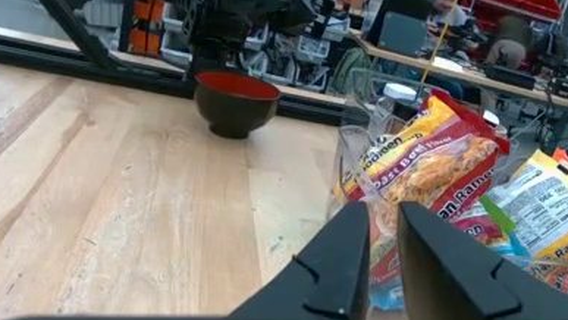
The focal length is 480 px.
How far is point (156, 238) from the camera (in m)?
0.389
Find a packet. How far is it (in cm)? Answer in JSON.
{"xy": [429, 165], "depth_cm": 34.6}
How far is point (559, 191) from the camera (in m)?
0.424
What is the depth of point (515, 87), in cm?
253.8
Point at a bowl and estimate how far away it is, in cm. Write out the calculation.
Pixel: (237, 99)
Endpoints: (194, 98), (274, 113)
Apparent size = sqrt((274 - 194)^2 + (113 - 98)^2) = 81 px
Physical size: about 10.2 cm
Distance from the camera = focal length * physical size / apparent size = 480 * 10.2 / 81 = 60.4 cm
